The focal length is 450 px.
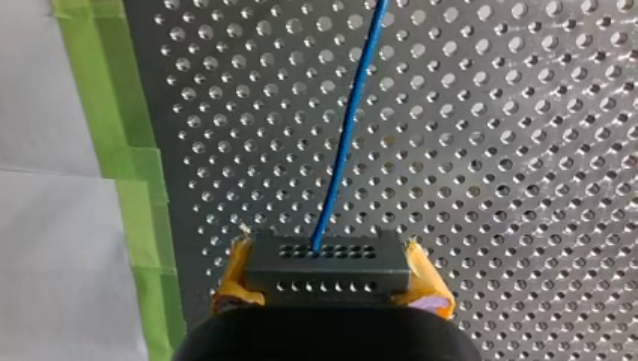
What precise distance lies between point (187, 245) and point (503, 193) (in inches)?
9.88

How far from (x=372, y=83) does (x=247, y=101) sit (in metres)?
0.088

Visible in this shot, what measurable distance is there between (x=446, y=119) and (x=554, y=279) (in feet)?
0.505

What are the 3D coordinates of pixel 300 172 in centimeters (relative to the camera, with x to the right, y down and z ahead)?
(-1.6, -1.6, 33.8)

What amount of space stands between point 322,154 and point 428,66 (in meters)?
0.093

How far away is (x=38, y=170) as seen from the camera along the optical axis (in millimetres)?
366

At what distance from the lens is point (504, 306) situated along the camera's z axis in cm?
36.4

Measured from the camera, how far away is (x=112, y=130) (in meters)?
0.341

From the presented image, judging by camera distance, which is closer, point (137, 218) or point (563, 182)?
point (563, 182)

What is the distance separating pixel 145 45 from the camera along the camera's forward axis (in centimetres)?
31.3

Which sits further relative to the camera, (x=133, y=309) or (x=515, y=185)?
(x=133, y=309)

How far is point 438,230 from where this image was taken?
1.127ft

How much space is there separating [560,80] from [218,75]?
22.5cm

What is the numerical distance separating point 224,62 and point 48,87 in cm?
13.7

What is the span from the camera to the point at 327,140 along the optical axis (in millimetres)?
326

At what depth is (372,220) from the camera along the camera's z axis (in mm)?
346

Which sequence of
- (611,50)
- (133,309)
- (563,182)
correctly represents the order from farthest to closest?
(133,309) → (563,182) → (611,50)

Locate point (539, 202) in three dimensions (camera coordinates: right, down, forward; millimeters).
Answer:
(156, 7, 325)

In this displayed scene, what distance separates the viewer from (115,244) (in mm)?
386

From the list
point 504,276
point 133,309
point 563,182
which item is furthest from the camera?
point 133,309

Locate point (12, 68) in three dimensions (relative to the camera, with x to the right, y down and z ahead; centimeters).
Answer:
(-22.7, -9.2, 33.3)

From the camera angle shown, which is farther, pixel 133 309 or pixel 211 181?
pixel 133 309

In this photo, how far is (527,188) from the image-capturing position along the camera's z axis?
0.325 meters
